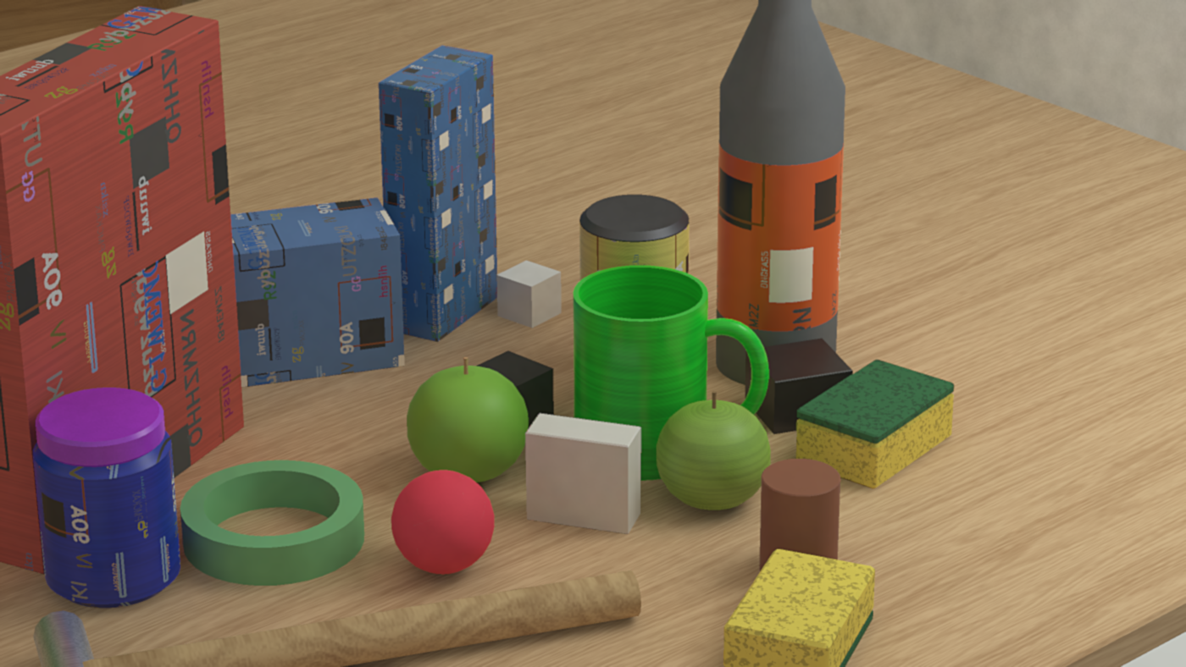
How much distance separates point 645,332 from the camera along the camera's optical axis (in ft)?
5.44

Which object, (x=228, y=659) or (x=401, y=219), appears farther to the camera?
(x=401, y=219)

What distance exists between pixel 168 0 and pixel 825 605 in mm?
1946

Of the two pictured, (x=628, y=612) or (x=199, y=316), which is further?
(x=199, y=316)

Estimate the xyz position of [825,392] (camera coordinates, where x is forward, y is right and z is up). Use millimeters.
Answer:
(1721, 138, -35)

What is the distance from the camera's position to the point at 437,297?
1.85 m

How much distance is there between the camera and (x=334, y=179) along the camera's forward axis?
2117 mm

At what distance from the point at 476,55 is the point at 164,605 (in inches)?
17.98

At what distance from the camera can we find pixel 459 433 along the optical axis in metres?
1.66

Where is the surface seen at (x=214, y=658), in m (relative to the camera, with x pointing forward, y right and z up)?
(1.483, -0.193, -0.166)

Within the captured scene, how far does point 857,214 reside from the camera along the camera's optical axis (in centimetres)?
205.5

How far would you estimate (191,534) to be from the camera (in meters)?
1.60

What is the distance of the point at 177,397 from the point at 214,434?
5.3 cm

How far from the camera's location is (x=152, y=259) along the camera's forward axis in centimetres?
163.7

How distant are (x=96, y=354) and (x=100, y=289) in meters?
0.04

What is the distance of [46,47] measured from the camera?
2.38 metres

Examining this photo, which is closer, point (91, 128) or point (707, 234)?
point (91, 128)

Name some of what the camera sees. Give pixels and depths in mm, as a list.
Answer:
- block (529, 294): 1879 mm
- ball (442, 521): 1568 mm
